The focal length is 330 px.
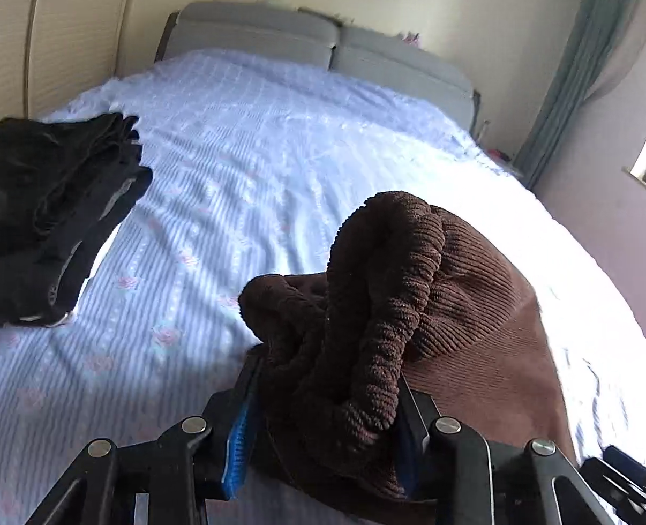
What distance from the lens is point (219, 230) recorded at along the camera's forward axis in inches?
14.36

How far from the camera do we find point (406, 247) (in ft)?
0.317

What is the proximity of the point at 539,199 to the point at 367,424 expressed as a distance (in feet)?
8.016

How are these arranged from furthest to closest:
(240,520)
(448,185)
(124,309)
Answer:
1. (448,185)
2. (124,309)
3. (240,520)

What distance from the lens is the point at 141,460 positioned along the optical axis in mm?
60

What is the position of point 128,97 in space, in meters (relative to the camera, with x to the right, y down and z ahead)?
(-0.550, -0.482, 0.736)

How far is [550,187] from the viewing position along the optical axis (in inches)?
72.17

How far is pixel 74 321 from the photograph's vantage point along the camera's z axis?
22.8 centimetres

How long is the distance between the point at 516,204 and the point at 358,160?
577 mm

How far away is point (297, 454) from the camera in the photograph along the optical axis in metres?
0.102

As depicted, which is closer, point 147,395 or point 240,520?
point 240,520

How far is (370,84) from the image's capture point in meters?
1.451

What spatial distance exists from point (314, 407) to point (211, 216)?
0.333 metres

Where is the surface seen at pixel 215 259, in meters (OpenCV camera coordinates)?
(-0.111, -0.004, 0.328)

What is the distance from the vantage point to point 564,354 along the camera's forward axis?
39.4 centimetres

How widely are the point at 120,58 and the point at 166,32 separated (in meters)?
0.493

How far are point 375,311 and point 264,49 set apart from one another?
5.854ft

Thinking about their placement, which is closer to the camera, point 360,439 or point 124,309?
point 360,439

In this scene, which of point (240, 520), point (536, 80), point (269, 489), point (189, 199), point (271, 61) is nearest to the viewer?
point (240, 520)

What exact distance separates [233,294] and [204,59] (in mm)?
1362

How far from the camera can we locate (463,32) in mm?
1656

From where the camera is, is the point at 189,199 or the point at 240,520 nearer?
the point at 240,520

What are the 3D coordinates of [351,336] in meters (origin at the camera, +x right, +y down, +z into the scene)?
(0.009, 0.023, 0.099)
